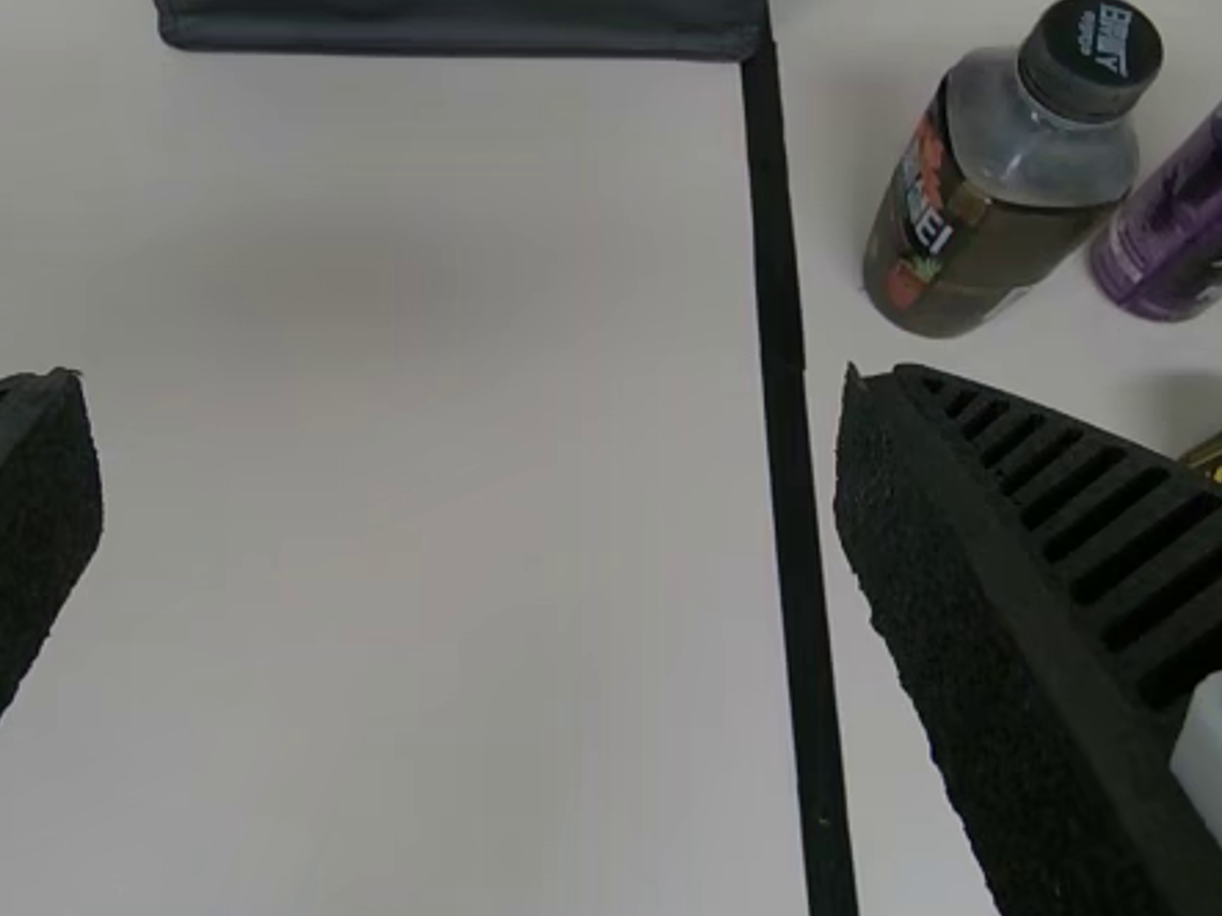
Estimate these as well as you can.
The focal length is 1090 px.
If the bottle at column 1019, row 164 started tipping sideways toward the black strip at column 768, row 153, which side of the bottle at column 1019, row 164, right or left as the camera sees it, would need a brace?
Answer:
left
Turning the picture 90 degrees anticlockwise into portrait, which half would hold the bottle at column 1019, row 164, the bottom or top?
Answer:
top
